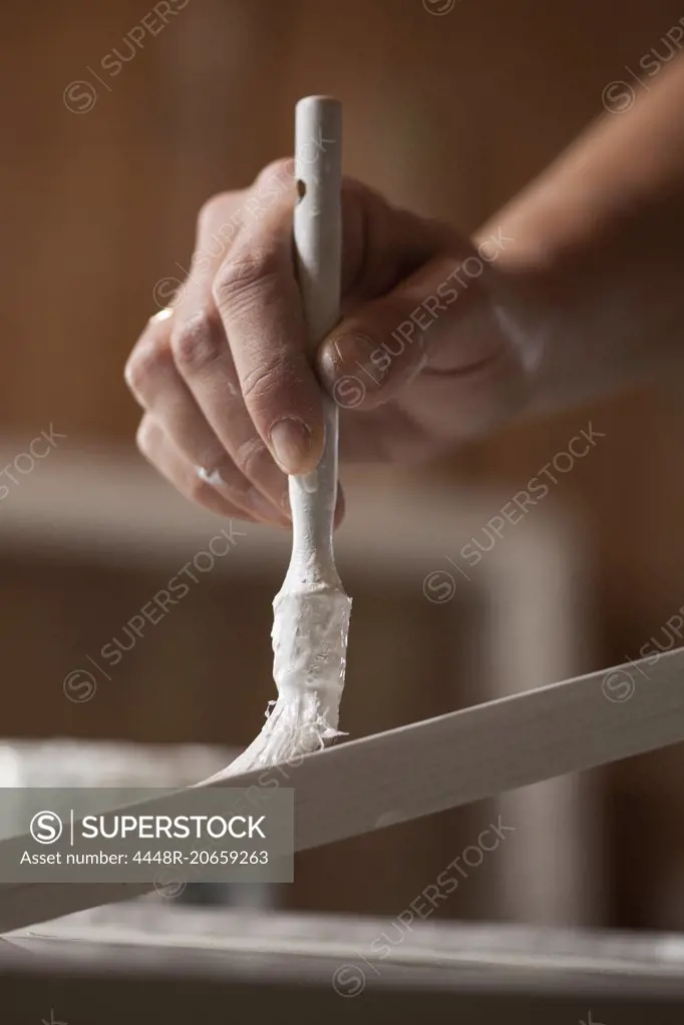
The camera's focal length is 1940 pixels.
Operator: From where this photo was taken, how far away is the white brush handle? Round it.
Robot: Around 22 inches.
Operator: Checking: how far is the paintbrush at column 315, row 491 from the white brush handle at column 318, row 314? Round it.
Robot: Around 2 inches.
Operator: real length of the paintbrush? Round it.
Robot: Around 7 inches.
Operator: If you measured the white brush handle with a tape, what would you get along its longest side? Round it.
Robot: Around 5 inches.
